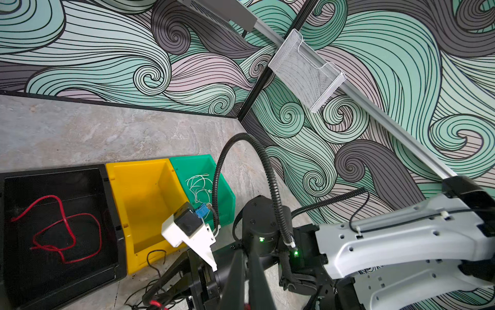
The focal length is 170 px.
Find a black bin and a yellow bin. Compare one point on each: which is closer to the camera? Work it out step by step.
Black bin: pixel (42, 283), depth ≈ 24.6 cm
Yellow bin: pixel (150, 196), depth ≈ 41.0 cm
Compare the depths: 24.6 < 41.0
Closer: black bin
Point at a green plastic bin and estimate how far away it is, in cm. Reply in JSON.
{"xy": [189, 166], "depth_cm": 46.9}
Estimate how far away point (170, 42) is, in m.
0.538
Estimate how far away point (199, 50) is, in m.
0.606
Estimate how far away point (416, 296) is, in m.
0.281
